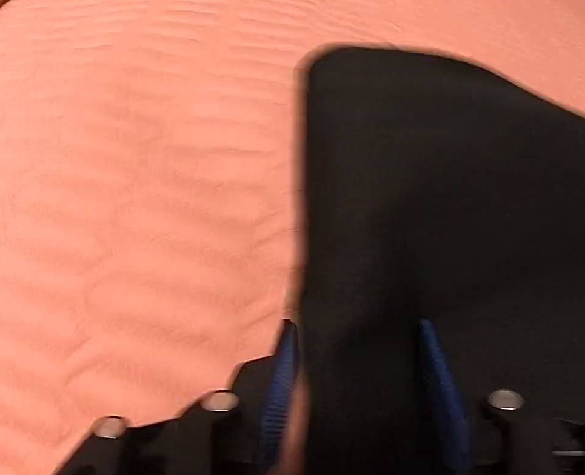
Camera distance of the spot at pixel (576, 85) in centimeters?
~28.6 centimeters
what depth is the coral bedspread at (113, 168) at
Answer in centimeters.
~17.1 centimeters
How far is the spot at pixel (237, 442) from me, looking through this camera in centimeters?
~7.6 centimeters
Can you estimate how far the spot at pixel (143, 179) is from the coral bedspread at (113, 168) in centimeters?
~1.9 centimeters
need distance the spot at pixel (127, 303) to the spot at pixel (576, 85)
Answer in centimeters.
~42.9 centimeters
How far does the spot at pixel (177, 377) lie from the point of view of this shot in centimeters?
~12.8 centimeters
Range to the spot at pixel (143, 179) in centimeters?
~17.0 centimeters
